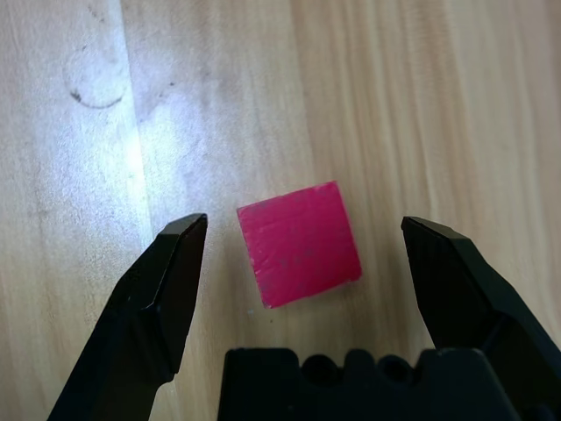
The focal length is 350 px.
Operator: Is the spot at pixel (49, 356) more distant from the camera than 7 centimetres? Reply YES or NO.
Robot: YES
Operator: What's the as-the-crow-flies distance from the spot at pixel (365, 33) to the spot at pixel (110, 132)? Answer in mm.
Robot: 137 millimetres
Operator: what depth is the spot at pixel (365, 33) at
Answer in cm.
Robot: 17.8 centimetres
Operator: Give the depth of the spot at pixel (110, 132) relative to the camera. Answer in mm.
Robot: 162 millimetres
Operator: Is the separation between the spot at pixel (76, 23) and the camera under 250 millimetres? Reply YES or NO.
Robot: YES
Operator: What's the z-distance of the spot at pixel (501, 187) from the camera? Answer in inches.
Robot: 6.9 inches
